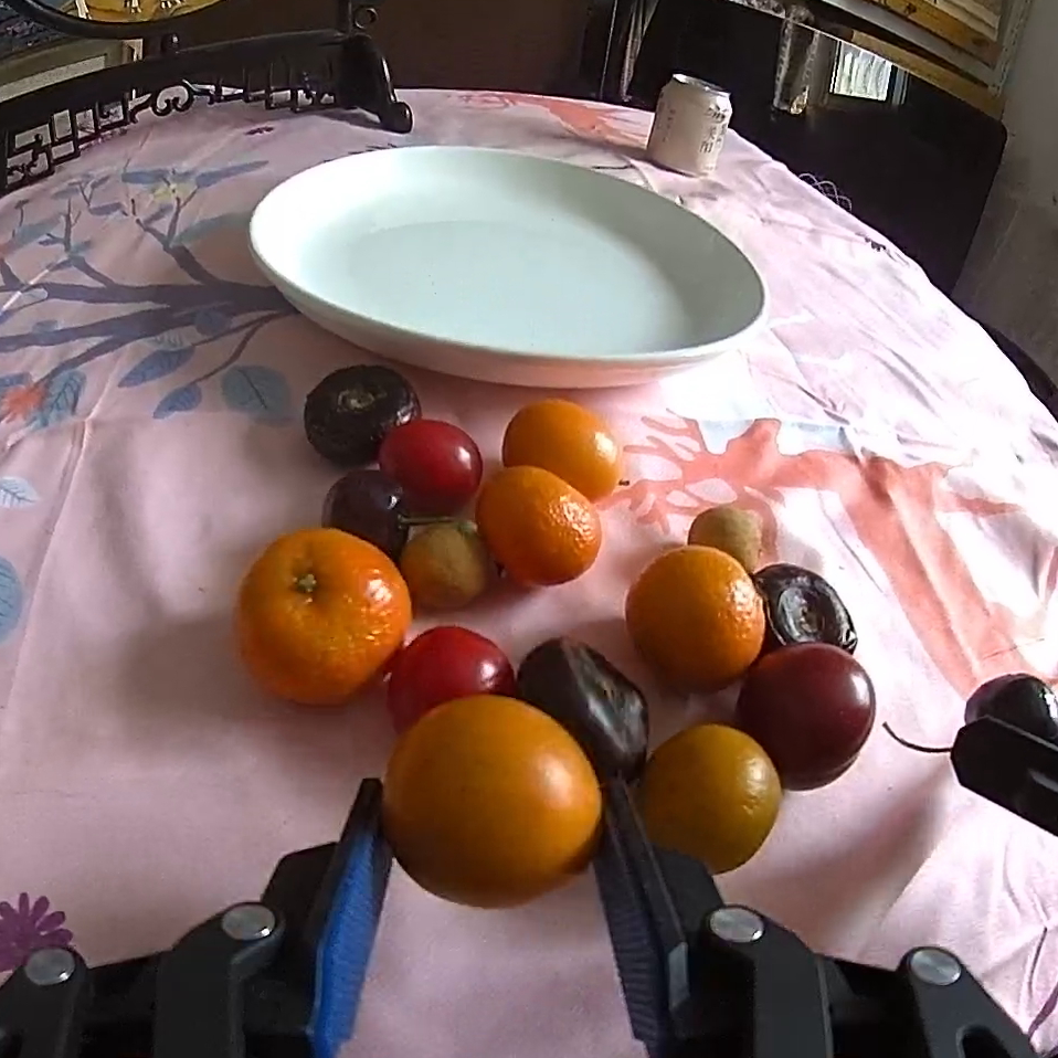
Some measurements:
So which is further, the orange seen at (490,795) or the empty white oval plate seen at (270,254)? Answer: the empty white oval plate
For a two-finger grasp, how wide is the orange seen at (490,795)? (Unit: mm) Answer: 35 mm
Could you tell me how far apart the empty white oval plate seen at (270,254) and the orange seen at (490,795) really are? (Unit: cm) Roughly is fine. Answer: 26 cm
